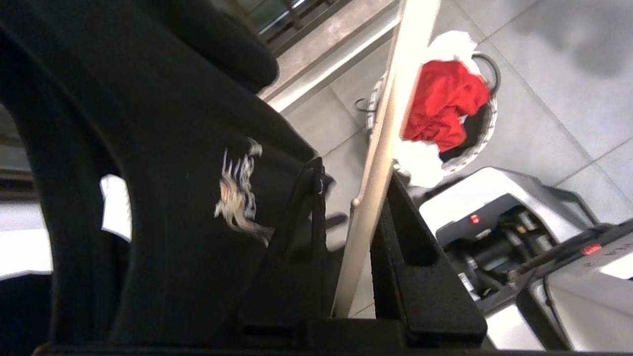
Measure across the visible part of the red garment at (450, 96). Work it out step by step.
Real size: about 21.4 cm
Edges: (434, 141), (462, 64)
Size in pixels = sqrt((462 - 434)^2 + (141 - 64)^2) = 82 px
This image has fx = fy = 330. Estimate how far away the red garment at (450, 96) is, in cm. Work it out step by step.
Distance = focal length * real size / size in pixels = 330 * 21.4 / 82 = 86.1 cm
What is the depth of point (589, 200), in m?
1.141
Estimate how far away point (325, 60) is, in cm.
118.9
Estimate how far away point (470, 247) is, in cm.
100.8
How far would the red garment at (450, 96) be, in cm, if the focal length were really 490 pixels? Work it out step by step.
Distance = focal length * real size / size in pixels = 490 * 21.4 / 82 = 127.9 cm
